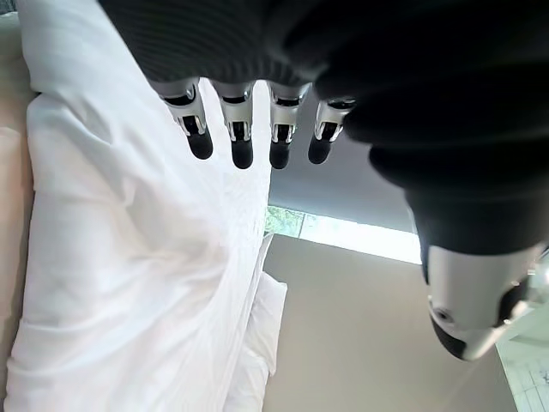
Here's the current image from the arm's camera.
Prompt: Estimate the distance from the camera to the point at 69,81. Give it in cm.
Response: 22

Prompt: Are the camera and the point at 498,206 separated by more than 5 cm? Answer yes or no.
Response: Yes

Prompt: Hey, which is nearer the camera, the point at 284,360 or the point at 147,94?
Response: point at 147,94

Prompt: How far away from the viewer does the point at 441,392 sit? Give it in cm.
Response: 126

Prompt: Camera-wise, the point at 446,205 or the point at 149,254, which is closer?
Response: point at 446,205

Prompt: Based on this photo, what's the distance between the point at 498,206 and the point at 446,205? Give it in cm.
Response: 1

